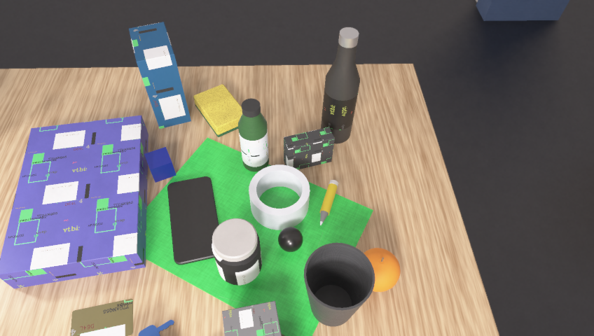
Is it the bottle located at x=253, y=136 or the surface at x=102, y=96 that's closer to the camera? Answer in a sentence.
Measured from the camera, the closer of the bottle located at x=253, y=136 and the surface at x=102, y=96 is the bottle located at x=253, y=136.

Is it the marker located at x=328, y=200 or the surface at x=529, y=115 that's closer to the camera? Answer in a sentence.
Measured from the camera, the closer of the marker located at x=328, y=200 and the surface at x=529, y=115 is the marker located at x=328, y=200.

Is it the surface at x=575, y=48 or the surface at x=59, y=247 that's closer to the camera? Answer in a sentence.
Measured from the camera, the closer of the surface at x=575, y=48 and the surface at x=59, y=247 is the surface at x=59, y=247.

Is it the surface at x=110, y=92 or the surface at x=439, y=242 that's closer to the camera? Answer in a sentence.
Measured from the camera, the closer of the surface at x=110, y=92 and the surface at x=439, y=242 is the surface at x=439, y=242.

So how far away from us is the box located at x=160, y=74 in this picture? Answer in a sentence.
From the viewpoint of this photo, the box located at x=160, y=74 is 75.0 cm away.

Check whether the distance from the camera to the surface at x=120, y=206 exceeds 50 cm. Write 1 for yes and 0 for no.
1

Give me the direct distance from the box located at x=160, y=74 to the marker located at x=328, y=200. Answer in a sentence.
Taking depth into account, the box located at x=160, y=74 and the marker located at x=328, y=200 are 36.5 cm apart.

